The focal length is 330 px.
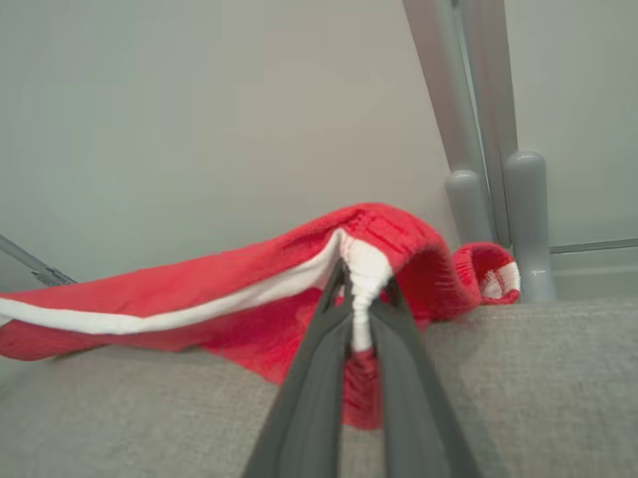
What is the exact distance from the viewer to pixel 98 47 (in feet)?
1.159

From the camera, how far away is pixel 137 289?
0.185m

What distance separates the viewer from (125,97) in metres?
0.391

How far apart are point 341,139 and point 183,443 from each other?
0.979ft

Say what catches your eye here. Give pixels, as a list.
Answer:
- grey post [496, 166]

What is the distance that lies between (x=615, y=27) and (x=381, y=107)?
0.193 meters

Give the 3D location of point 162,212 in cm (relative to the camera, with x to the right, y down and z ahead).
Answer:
(-23.2, -3.9, 50.5)

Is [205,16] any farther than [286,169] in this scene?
No

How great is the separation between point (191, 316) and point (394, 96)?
26.0 centimetres

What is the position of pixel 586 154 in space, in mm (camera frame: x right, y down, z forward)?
(261, -83, 293)

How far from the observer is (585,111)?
0.269 meters

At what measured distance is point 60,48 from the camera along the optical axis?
365 millimetres

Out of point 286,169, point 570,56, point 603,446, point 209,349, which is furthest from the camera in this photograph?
point 286,169

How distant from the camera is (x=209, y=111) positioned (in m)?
0.375

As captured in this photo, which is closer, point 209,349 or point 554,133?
point 209,349

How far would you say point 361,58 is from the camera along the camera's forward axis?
0.948ft

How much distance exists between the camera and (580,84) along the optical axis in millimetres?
255

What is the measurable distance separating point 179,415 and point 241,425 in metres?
0.039
